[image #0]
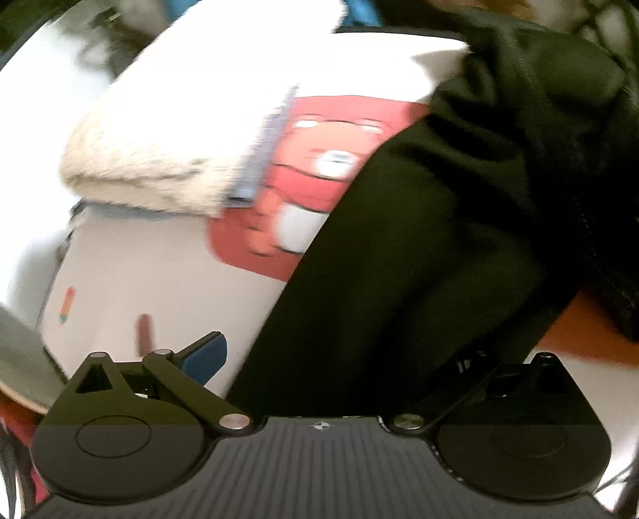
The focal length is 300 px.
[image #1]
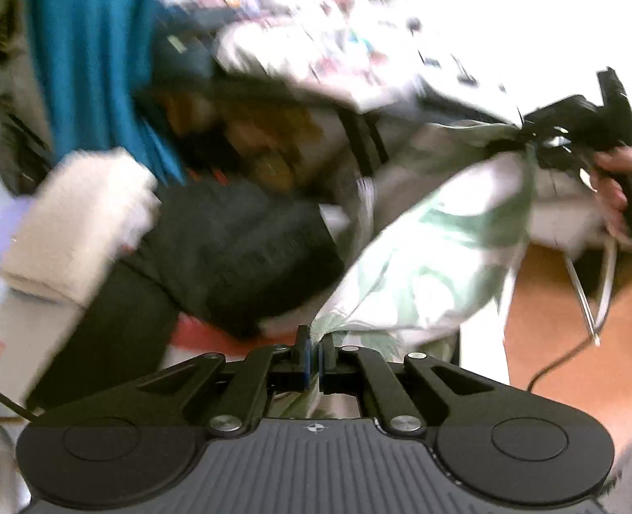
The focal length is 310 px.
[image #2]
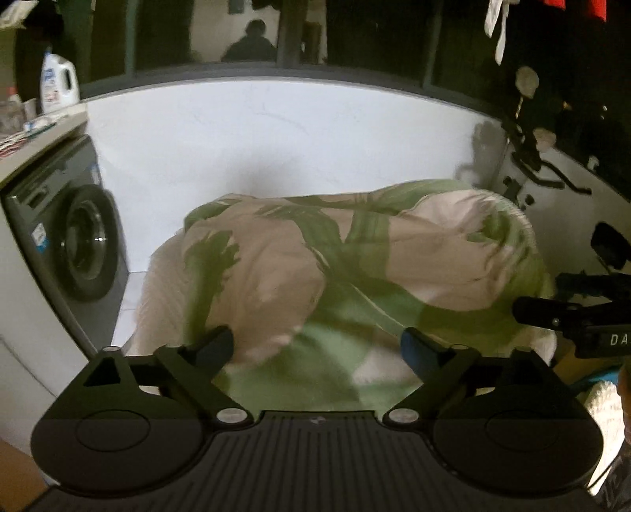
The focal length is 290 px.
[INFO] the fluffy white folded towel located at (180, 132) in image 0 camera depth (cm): 21
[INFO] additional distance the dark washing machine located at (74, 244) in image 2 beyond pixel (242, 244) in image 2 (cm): 64
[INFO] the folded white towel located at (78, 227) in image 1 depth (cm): 42
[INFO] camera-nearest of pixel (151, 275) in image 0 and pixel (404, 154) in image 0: pixel (404, 154) in image 0
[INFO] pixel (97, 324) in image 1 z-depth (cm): 38
